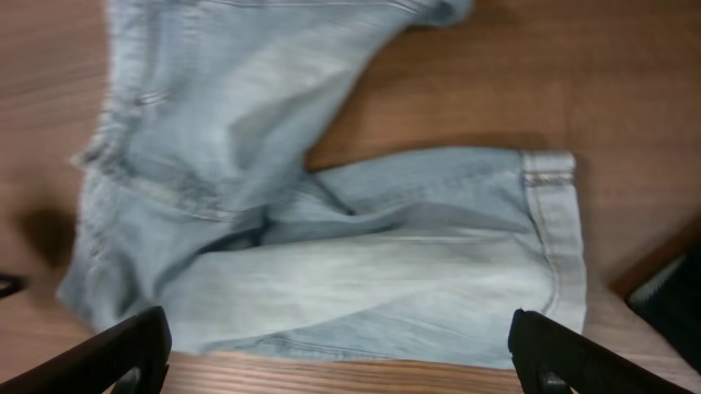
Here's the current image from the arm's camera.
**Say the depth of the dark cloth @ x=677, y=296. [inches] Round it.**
10 in

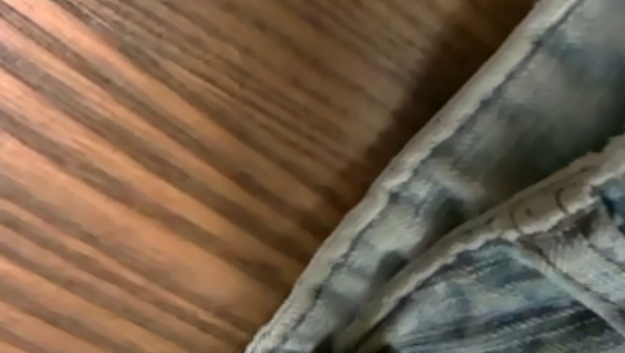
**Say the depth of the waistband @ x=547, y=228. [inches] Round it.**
3 in

